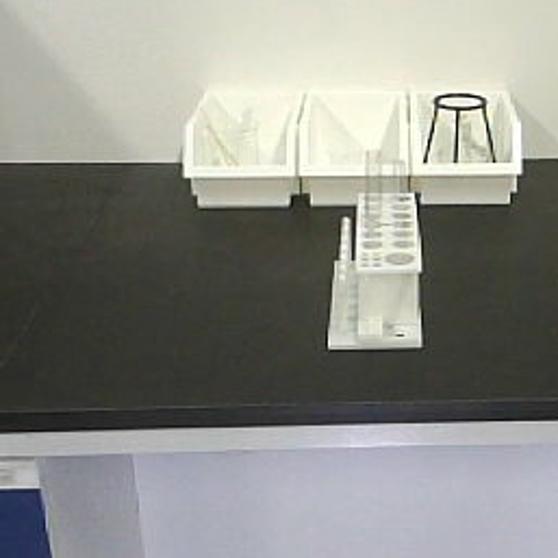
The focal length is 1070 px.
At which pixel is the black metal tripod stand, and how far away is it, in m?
(480, 105), 1.641 m
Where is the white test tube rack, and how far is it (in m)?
(374, 298), 1.149 m
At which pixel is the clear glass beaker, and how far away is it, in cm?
(242, 122), 163.2 cm
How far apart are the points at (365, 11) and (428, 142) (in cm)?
21.6
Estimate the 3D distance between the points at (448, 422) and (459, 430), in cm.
2.4
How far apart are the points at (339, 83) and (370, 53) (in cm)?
6.7
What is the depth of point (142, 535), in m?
1.520
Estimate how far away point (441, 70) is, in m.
1.633
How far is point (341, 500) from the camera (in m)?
1.524
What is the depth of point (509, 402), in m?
1.038
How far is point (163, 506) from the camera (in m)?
1.513
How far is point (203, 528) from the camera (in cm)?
153.3
